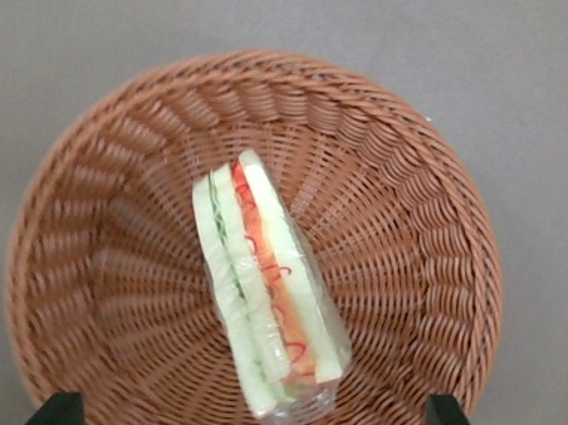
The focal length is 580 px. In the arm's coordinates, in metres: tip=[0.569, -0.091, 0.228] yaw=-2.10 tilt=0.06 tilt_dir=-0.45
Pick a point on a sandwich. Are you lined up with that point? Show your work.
Sandwich: pixel (270, 291)
Spot straight below the gripper: (277, 300)
Error right in the picture ≈ -0.003 m
Error up in the picture ≈ 0.004 m
Picture right, in the arm's axes = (cos(yaw), sin(yaw)) = (cos(-2.10), sin(-2.10)) = (-0.505, -0.863)
Picture up, in the arm's axes = (-sin(yaw), cos(yaw)) = (0.863, -0.505)
Move = error right · picture right + error up · picture up = -0.003 · (-0.505, -0.863) + 0.004 · (0.863, -0.505) = (0.005, 0.001) m
Goal = tip + move = (0.569, -0.091) + (0.005, 0.001) = (0.574, -0.090) m
Length of the move = √(0.005² + 0.001²) = 0.005 m
Lined up (within 0.02 m)? 0.005 < 0.02, so yes
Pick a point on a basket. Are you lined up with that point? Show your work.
Basket: pixel (91, 240)
Spot straight below the gripper: (277, 300)
Error right in the picture ≈ -0.123 m
Error up in the picture ≈ 0.017 m
Picture right, in the arm's axes = (cos(yaw), sin(yaw)) = (cos(-2.10), sin(-2.10)) = (-0.505, -0.863)
Picture up, in the arm's axes = (-sin(yaw), cos(yaw)) = (0.863, -0.505)
Move = error right · picture right + error up · picture up = -0.123 · (-0.505, -0.863) + 0.017 · (0.863, -0.505) = (0.077, 0.098) m
Goal = tip + move = (0.569, -0.091) + (0.077, 0.098) = (0.646, 0.007) m
Length of the move = √(0.077² + 0.098²) = 0.125 m
Lined up (within 0.02 m)? 0.125 ≥ 0.02, so no
